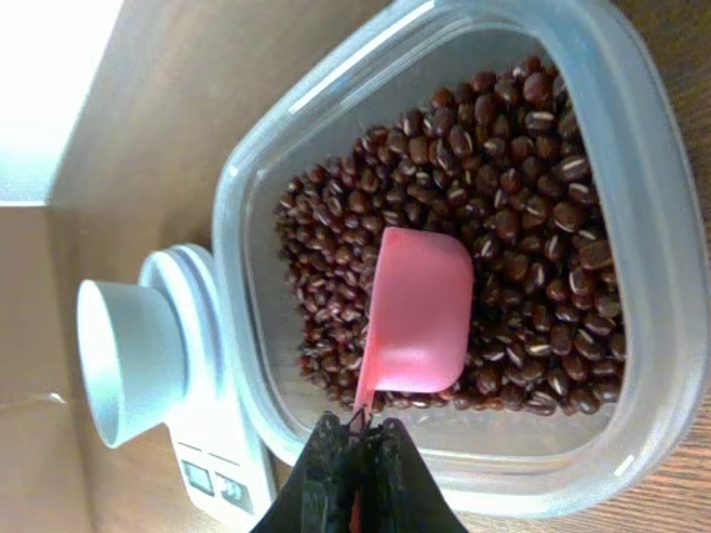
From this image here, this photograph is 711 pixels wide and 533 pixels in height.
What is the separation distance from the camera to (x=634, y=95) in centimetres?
7.6

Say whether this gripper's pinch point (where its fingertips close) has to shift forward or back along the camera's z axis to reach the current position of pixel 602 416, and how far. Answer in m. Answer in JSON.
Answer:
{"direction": "forward", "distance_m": 0.019}

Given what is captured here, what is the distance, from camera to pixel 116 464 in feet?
2.451

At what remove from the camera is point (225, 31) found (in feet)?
1.127

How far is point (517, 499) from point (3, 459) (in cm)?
117.4

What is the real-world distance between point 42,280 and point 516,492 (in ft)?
3.922

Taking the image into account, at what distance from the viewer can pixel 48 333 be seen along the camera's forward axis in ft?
3.420

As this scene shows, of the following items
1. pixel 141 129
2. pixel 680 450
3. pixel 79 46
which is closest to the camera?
pixel 680 450

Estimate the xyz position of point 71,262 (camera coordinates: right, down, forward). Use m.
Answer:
(-0.508, -0.007, 0.874)

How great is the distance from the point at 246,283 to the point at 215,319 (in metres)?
0.149

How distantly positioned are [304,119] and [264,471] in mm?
262

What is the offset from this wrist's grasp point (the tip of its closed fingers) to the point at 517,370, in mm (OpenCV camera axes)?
(41, -6, 34)

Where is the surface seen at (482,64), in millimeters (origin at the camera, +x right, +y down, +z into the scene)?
(32, -51, 120)

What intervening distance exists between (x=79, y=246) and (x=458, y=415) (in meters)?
0.830

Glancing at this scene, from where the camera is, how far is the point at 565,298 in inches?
4.52

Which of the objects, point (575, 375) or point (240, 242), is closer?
point (575, 375)

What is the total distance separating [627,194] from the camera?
0.248 ft

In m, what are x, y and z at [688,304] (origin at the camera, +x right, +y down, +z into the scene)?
(0.053, 0.006, 0.074)

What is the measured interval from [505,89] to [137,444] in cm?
66.5

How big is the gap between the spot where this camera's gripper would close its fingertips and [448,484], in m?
0.032

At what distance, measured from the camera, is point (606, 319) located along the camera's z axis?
0.108 m

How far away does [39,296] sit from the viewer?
104.7cm

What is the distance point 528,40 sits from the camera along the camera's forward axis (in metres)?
0.112

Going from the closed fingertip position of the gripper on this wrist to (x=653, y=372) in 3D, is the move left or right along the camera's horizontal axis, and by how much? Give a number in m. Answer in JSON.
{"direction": "right", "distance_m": 0.045}

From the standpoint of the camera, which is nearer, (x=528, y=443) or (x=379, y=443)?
(x=379, y=443)

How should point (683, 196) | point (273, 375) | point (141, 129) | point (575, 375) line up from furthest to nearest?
point (141, 129) → point (273, 375) → point (575, 375) → point (683, 196)
